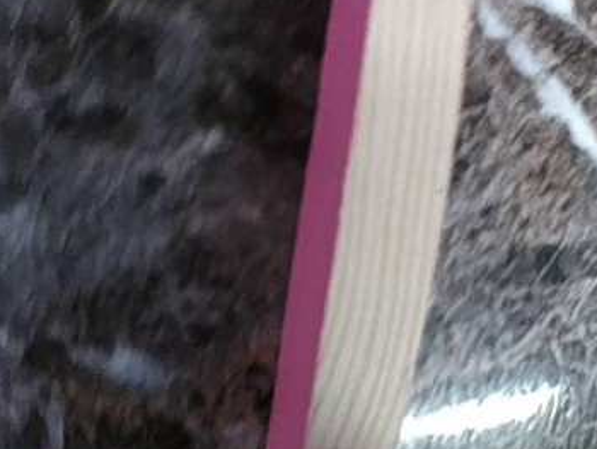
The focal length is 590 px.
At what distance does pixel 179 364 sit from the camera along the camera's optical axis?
0.091 meters

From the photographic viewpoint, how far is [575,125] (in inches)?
4.01

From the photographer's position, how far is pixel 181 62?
83 mm

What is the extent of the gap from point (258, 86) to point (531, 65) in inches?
1.97

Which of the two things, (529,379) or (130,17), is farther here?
(529,379)

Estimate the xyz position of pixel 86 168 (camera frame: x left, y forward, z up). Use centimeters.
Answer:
(3.1, 8.3, 0.8)

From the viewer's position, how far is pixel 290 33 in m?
0.087

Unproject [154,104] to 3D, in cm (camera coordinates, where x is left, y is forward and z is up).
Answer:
(2.1, 8.4, 1.7)

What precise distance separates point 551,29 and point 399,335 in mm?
63

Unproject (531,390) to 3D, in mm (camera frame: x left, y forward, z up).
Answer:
(-47, 109, -34)

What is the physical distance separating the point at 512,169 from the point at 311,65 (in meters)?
0.041

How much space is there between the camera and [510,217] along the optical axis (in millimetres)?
101

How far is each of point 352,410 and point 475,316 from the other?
3.5 cm

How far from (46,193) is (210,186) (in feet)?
0.082

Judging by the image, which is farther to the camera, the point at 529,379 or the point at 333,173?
the point at 529,379

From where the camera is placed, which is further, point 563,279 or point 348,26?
point 563,279

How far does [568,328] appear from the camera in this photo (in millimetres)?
109

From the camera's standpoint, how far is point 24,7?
0.076 metres

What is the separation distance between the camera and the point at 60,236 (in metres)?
0.083

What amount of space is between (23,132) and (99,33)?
19 mm

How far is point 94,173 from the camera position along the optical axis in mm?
83
